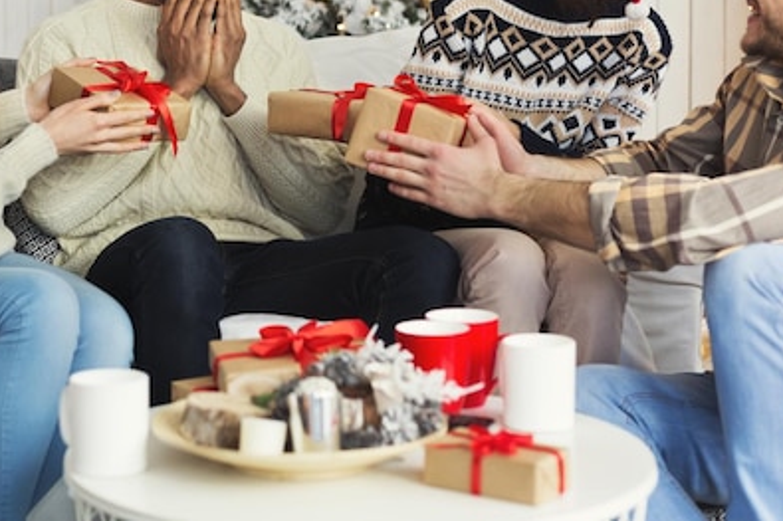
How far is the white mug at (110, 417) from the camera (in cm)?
141.7
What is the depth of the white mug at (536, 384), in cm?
153.7
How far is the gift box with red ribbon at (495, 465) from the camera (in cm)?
134.9
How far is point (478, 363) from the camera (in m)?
1.670
